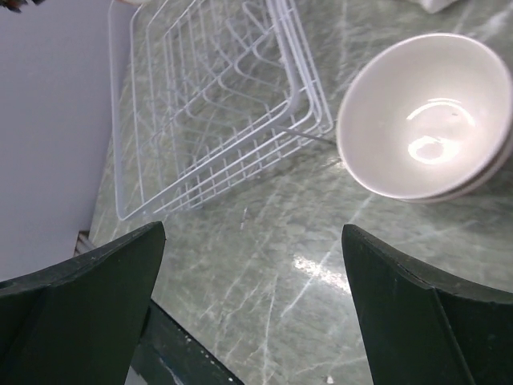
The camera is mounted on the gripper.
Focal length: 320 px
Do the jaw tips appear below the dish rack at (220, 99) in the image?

Yes.

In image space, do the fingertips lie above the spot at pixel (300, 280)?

Yes.

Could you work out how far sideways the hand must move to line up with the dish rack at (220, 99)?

Left by 6.4 cm.

